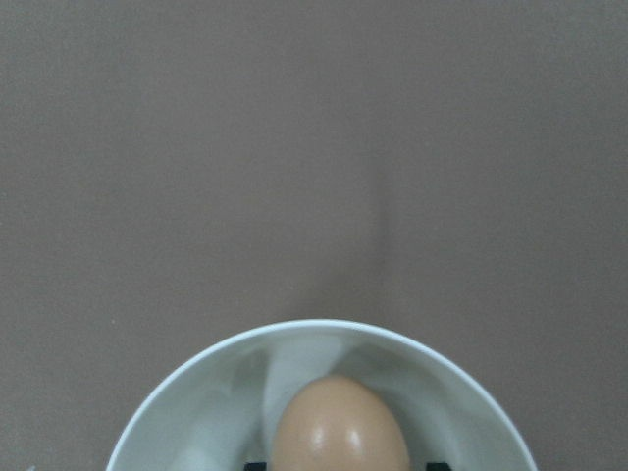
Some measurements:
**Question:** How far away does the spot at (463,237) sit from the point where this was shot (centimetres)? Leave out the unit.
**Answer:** 16.9

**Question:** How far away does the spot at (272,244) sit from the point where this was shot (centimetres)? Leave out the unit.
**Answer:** 17.2

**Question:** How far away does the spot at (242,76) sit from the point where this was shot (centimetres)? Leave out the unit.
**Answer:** 17.4

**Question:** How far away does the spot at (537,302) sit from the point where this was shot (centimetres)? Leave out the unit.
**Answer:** 16.7

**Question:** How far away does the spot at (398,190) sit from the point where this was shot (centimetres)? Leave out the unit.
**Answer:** 17.0

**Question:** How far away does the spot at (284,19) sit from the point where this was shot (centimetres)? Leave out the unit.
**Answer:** 17.3

